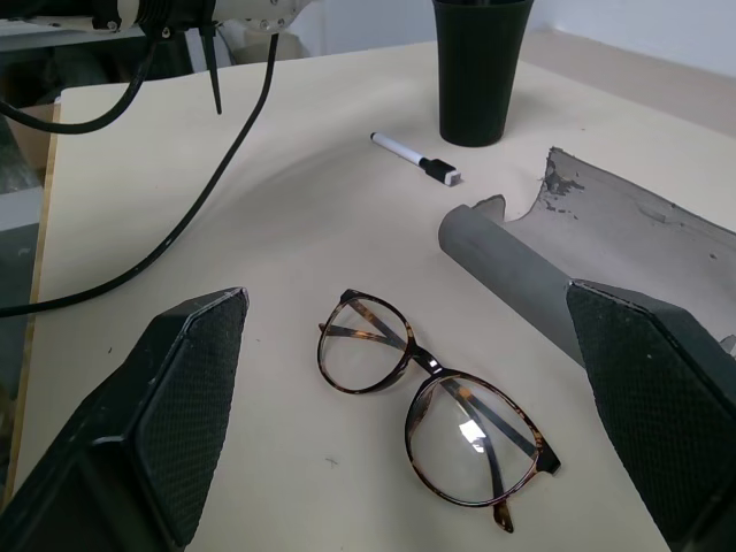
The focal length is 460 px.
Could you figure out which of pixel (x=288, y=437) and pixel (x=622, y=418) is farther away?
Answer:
pixel (x=288, y=437)
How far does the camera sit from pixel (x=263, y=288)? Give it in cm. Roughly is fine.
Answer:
27
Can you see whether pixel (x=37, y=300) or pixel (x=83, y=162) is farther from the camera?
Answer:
pixel (x=83, y=162)
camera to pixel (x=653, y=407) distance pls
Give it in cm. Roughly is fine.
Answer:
7
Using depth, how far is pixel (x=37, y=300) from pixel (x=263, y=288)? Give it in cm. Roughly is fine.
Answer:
14
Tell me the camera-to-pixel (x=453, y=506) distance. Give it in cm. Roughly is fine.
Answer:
17
